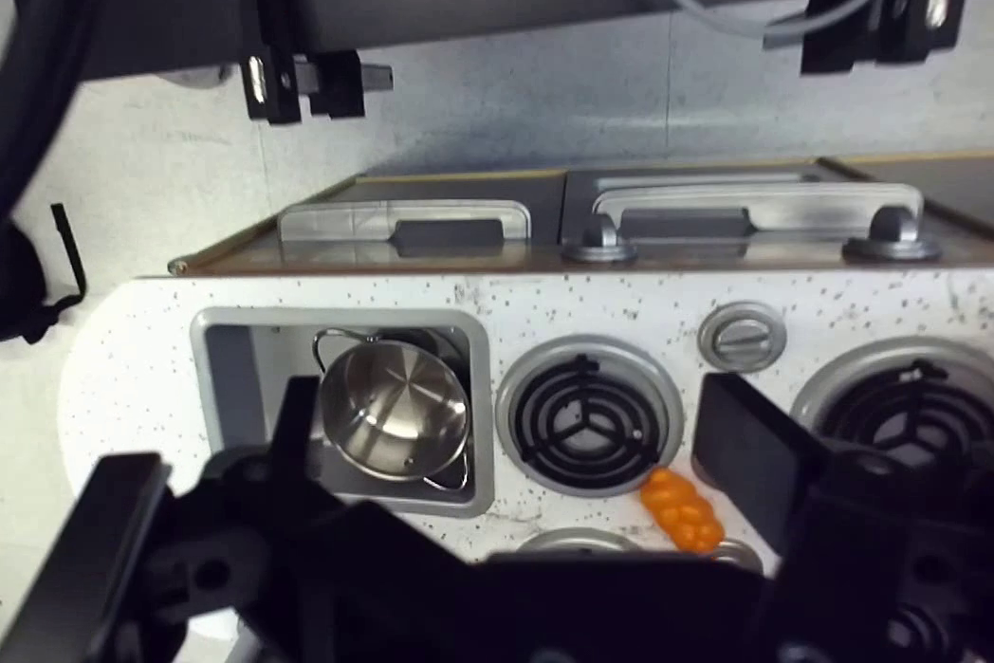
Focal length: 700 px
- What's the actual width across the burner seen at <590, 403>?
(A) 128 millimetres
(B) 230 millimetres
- (A)
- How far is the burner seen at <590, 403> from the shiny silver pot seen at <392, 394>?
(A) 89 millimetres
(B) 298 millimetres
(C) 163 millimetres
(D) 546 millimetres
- (C)
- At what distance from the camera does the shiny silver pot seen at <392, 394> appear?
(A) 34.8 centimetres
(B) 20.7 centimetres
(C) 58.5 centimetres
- (C)
